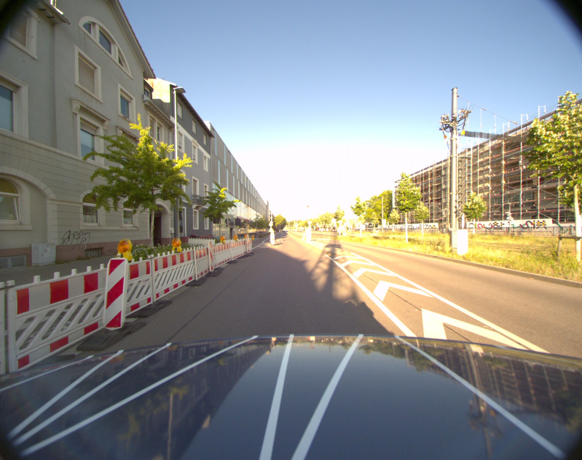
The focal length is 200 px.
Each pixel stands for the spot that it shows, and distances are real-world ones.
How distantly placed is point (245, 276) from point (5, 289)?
677 cm

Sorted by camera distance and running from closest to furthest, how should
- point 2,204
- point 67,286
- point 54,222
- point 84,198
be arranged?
point 67,286 < point 2,204 < point 54,222 < point 84,198

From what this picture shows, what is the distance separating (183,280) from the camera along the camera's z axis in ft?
18.3

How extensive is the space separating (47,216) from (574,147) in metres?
20.1

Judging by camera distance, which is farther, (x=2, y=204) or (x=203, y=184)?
(x=203, y=184)

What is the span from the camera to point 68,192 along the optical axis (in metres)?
9.82

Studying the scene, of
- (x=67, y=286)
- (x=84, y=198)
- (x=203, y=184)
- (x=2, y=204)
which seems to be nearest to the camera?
(x=67, y=286)

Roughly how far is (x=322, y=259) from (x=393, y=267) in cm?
384

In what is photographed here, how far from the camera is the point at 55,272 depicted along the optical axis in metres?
8.15

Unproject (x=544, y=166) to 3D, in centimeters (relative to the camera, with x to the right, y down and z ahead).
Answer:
(928, -241, 752)

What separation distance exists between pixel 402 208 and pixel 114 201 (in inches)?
774

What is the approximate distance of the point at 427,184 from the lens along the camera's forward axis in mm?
66503

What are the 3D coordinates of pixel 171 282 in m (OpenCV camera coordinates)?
(-2.95, 1.22, 5.01)

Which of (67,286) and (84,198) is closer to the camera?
(67,286)

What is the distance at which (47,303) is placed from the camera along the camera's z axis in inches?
96.4

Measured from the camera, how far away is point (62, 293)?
2.60 meters

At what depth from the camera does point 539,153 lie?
7.29 m

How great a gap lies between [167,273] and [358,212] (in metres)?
24.6

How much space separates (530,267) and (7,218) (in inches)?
774

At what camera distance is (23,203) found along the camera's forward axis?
8.25m

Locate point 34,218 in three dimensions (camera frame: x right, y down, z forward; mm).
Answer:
(-10832, -595, 8593)

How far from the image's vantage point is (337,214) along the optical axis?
3666 centimetres

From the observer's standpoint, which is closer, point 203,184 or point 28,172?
point 28,172
